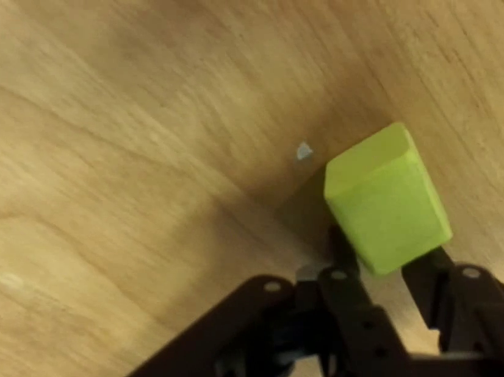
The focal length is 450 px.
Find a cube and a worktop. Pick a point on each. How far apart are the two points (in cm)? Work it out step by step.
Cube: pixel (388, 203), depth ≈ 13.1 cm
Worktop: pixel (65, 151), depth ≈ 14.6 cm
Offset across the image ≈ 10.4 cm
Depth offset = 14.6 − 13.1 = 1.5 cm
Total distance = √(offset across the image² + depth offset²) = √(10.4² + 1.5²) = 10.5 cm
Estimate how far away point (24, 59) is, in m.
0.134
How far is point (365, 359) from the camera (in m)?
0.085
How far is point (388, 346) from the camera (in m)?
0.090
